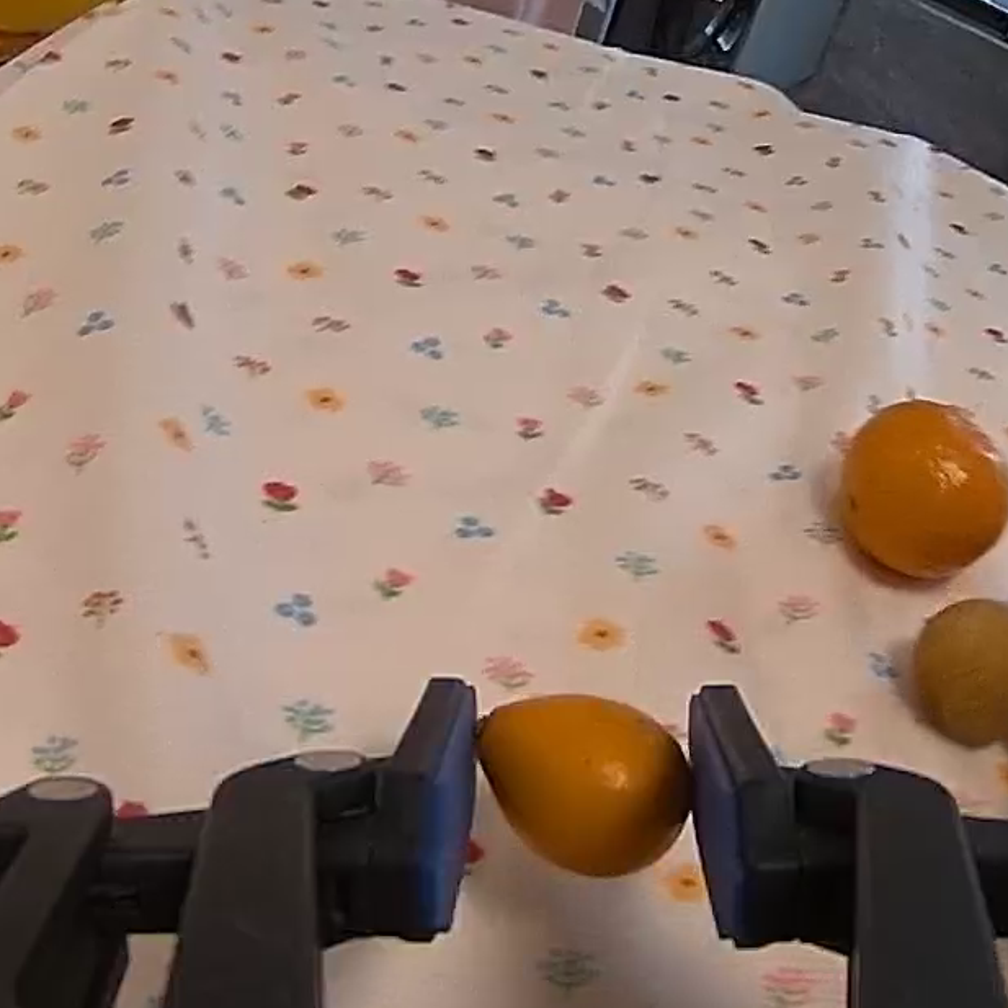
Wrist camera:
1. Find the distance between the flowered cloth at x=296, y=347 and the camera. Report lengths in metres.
roughly 0.259 metres
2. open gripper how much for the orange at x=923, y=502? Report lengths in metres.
roughly 0.037 metres
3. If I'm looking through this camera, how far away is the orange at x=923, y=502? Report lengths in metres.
roughly 0.247 metres
